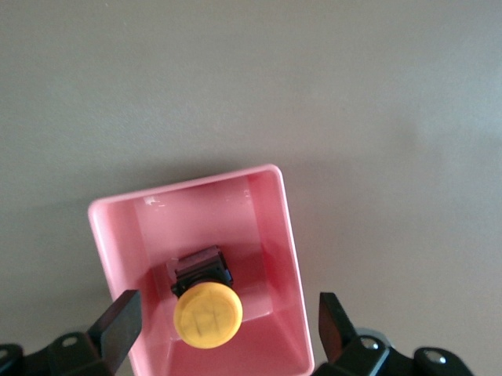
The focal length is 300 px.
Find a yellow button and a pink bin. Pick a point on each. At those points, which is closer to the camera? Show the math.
Yellow button: at (208, 311), depth: about 17.2 cm
Pink bin: at (145, 229), depth: about 23.6 cm
Depths: 17.2 < 23.6
Closer to the camera: yellow button
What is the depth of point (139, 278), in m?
0.21
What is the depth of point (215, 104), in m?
0.24
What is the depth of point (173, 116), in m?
0.23
